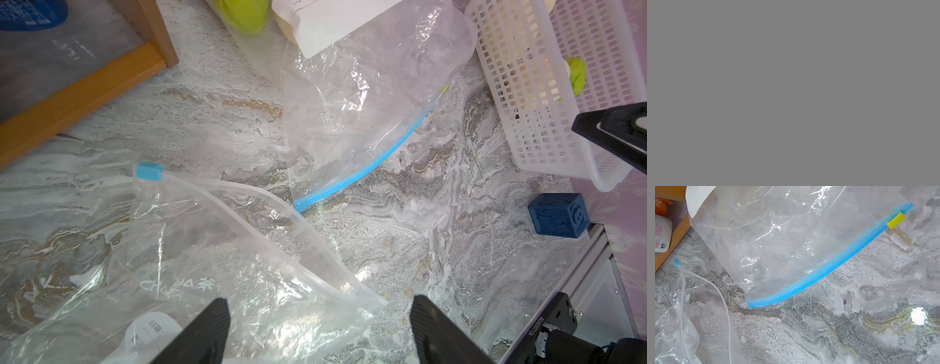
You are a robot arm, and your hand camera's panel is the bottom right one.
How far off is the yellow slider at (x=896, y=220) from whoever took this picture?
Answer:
21.9 centimeters.
